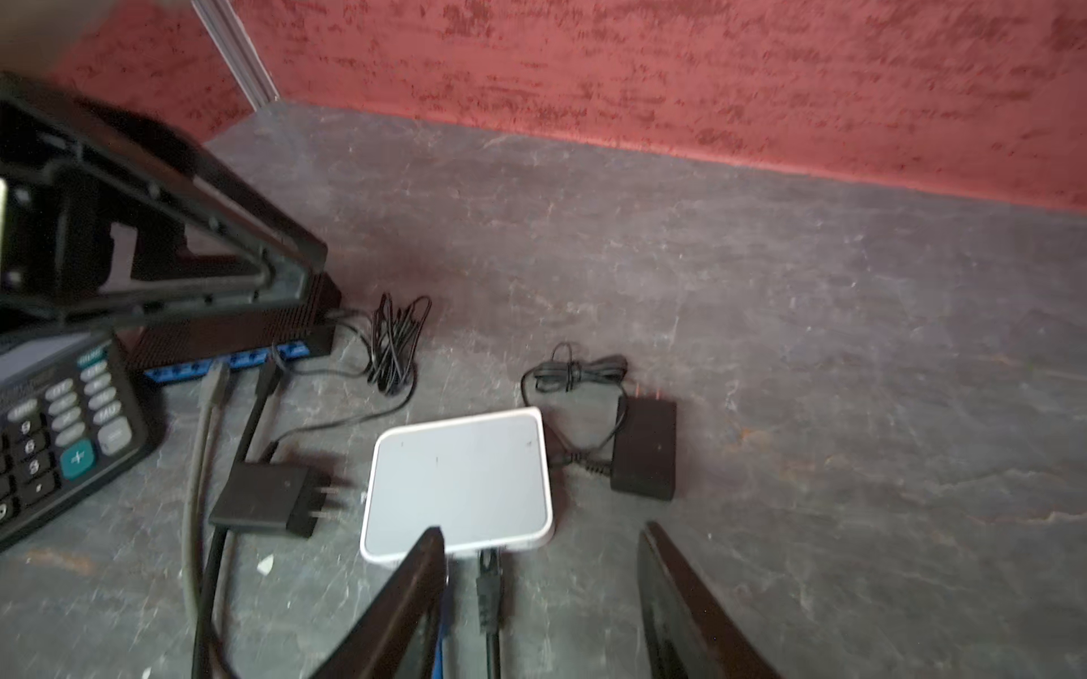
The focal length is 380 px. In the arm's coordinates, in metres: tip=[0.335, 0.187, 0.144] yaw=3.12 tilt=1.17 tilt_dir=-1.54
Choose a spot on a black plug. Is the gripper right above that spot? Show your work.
Black plug: at (488, 579)
Going straight down, the gripper lands at: (565, 611)
Gap right in the picture ≈ -0.037 m
Gap up in the picture ≈ 0.012 m
Picture right, in the arm's axes = (cos(yaw), sin(yaw)) = (cos(3.12), sin(3.12)) = (-1.000, 0.022)
Picture up, in the arm's axes = (-sin(yaw), cos(yaw)) = (-0.022, -1.000)
Move = gap right × picture right + gap up × picture up = -0.037 × (-1.000, 0.022) + 0.012 × (-0.022, -1.000) = (0.037, -0.013) m
Goal = tip + move = (0.335, 0.187) + (0.037, -0.013) = (0.372, 0.174) m
Distance to move = √(0.037² + (-0.013)²) = 0.039 m
Lined up (within 0.02 m)? 0.039 ≥ 0.02, so no
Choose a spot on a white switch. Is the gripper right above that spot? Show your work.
White switch: at (459, 481)
Going straight down, the gripper lands at: (565, 611)
Gap right in the picture ≈ -0.055 m
Gap up in the picture ≈ 0.056 m
Picture right, in the arm's axes = (cos(yaw), sin(yaw)) = (cos(3.12), sin(3.12)) = (-1.000, 0.022)
Picture up, in the arm's axes = (-sin(yaw), cos(yaw)) = (-0.022, -1.000)
Move = gap right × picture right + gap up × picture up = -0.055 × (-1.000, 0.022) + 0.056 × (-0.022, -1.000) = (0.054, -0.057) m
Goal = tip + move = (0.335, 0.187) + (0.054, -0.057) = (0.389, 0.130) m
Distance to move = √(0.054² + (-0.057)²) = 0.079 m
Lined up (within 0.02 m)? 0.079 ≥ 0.02, so no
